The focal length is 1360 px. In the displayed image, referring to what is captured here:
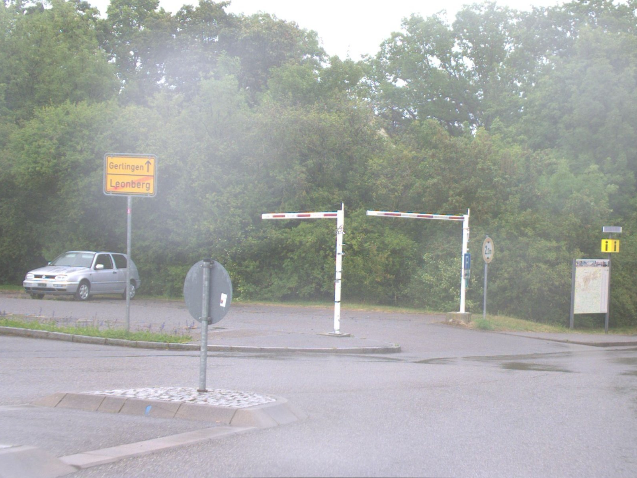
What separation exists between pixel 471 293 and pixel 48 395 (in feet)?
89.1

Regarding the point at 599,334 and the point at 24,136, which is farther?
the point at 24,136

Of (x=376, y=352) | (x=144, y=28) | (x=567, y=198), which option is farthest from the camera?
(x=144, y=28)

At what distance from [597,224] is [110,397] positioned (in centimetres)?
3000

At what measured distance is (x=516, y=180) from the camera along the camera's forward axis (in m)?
40.1

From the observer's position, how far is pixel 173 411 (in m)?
11.5

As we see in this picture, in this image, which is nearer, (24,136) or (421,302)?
(421,302)

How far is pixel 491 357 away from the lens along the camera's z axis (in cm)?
2304

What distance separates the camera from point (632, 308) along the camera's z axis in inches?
1607

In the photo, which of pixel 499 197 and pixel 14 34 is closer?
pixel 499 197

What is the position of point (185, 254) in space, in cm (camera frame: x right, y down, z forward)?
(-413, 48, 4242)

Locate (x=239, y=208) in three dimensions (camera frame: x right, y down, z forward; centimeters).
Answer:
(-241, -93, 4148)

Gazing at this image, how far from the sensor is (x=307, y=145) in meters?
42.0

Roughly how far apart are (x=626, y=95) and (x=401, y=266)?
19729 mm

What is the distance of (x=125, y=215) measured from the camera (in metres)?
43.1

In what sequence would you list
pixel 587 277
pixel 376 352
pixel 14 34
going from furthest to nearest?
1. pixel 14 34
2. pixel 587 277
3. pixel 376 352

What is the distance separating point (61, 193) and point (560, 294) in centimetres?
1686

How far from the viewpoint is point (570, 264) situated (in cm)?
3865

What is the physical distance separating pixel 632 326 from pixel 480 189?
6.13m

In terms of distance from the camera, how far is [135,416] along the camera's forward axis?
35.2 feet

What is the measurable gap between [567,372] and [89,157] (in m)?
24.7

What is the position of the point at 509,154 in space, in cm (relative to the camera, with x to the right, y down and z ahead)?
(603, -265, 4297)

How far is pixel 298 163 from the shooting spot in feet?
138
